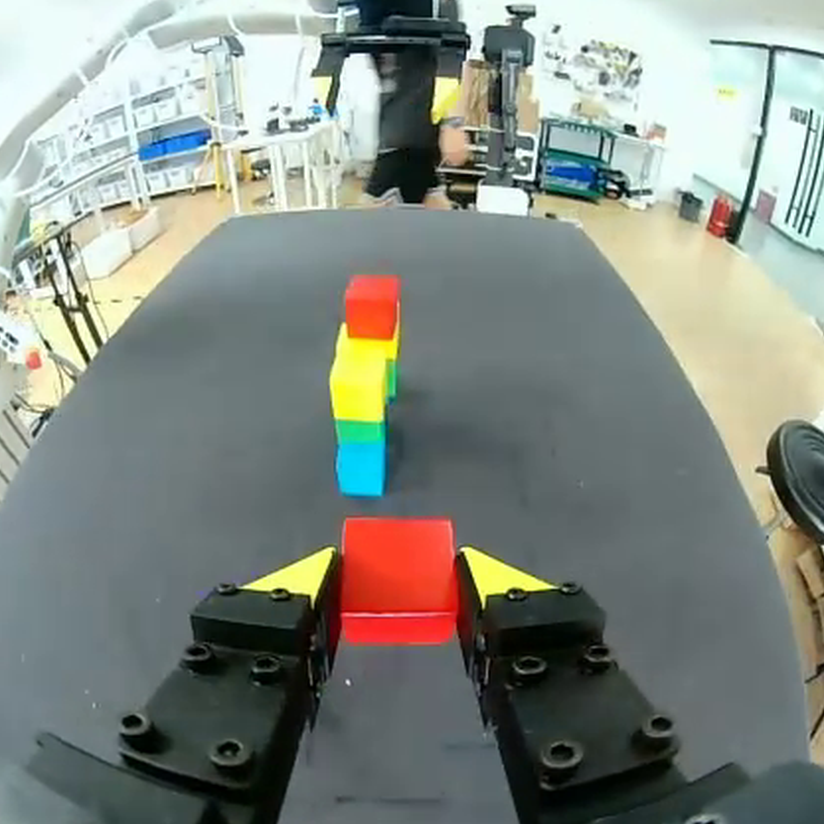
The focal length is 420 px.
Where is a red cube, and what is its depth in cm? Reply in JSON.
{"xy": [372, 297], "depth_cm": 24.6}
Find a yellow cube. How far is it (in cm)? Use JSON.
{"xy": [358, 372], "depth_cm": 24.0}
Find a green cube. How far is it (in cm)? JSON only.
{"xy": [350, 431], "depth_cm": 26.3}
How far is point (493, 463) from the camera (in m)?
0.306
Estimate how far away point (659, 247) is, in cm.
271.0
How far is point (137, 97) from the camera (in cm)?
279.2
